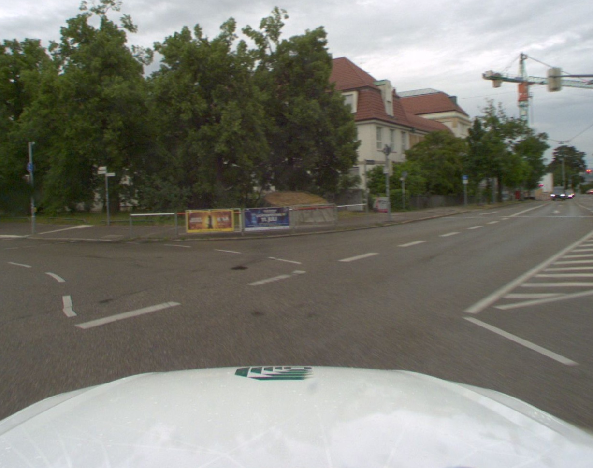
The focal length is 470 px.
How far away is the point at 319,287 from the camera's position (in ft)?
24.4

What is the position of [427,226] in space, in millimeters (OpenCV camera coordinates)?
(5124, -338, 19040)

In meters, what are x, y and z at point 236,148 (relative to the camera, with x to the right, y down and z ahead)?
(-3.17, -4.35, 23.73)

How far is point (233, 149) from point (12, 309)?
18205mm

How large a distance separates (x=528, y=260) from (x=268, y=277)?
5216 millimetres

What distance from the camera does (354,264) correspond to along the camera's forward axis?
9646mm

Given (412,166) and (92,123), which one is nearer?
(92,123)

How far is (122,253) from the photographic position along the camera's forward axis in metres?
12.9

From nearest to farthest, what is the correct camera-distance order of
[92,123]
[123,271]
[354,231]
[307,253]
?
[123,271]
[307,253]
[354,231]
[92,123]

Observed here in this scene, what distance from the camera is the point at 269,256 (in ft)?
37.7

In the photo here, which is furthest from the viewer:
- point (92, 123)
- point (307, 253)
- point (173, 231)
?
point (92, 123)

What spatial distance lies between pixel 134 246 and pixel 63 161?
13821 mm

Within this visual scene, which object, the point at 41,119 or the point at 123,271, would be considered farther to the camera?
the point at 41,119

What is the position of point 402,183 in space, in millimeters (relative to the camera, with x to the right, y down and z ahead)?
(7475, -3606, 33722)

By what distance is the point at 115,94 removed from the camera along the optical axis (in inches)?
959

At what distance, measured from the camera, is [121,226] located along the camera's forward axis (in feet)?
72.3

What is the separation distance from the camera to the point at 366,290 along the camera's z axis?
23.3 feet

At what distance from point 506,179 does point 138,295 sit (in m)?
68.8

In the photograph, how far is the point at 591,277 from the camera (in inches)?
307

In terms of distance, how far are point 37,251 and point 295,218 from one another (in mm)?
12136

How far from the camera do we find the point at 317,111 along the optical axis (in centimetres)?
2839

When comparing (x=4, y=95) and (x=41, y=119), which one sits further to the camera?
(x=4, y=95)

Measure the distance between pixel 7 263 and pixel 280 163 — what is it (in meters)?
20.7
